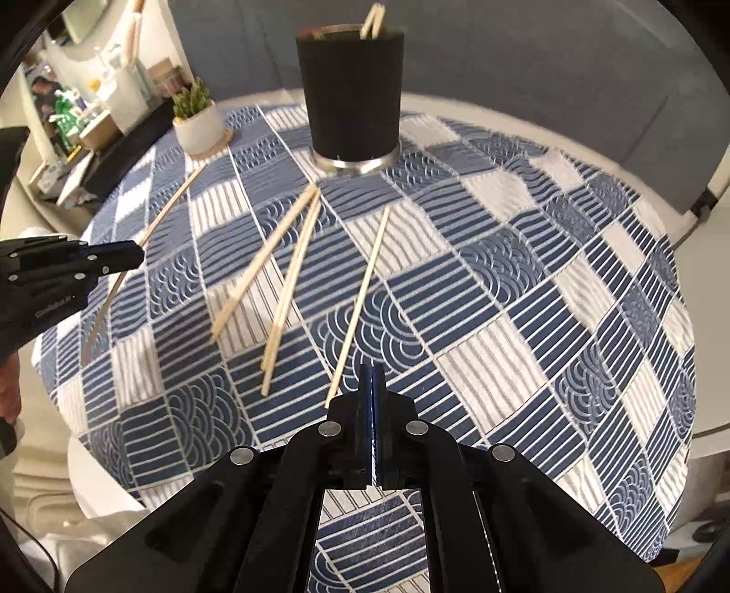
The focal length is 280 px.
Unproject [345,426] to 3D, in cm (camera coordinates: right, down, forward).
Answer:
(-0.6, 3.8, 8.2)

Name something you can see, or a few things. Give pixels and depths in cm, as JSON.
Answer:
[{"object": "cup", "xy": [353, 91], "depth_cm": 20.8}, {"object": "chopstick", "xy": [360, 305], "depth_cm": 22.4}]

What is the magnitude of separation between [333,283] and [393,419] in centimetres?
16.2

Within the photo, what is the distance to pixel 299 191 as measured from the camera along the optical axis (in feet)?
0.936

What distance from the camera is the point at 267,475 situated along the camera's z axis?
0.066 meters

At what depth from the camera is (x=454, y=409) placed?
187 millimetres

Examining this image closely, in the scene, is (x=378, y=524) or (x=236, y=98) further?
(x=236, y=98)

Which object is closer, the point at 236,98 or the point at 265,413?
the point at 265,413

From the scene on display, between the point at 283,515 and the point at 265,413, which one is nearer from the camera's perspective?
the point at 283,515

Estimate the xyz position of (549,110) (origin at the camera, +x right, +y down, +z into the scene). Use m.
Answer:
(0.316, -0.329, 0.312)

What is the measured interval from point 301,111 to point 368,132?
0.689 ft

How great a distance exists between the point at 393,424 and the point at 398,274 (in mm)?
166

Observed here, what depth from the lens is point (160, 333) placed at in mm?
219

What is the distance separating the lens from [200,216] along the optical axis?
27.9 cm

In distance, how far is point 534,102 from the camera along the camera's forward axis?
313mm

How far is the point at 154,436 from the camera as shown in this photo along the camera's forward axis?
0.583 feet

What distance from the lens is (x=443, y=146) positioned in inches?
12.55

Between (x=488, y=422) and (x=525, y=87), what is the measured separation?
1.593ft
